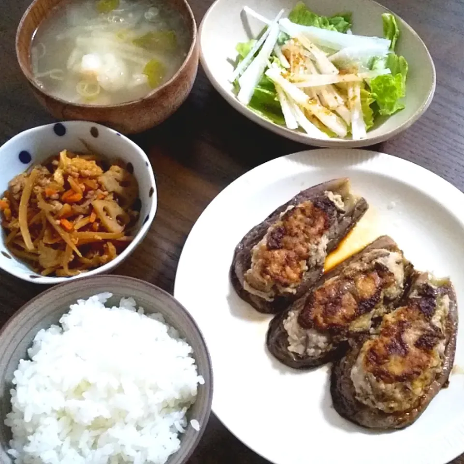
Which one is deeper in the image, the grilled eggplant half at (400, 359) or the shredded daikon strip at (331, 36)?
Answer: The shredded daikon strip.
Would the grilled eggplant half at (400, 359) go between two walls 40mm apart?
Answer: No.
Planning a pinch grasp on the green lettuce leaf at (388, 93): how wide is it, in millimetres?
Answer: 28mm.
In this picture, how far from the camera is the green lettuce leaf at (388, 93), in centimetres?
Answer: 55.4cm.
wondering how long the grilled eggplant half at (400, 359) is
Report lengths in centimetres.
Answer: 10.0cm.
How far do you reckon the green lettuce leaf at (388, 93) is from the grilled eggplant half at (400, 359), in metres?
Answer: 0.189m.
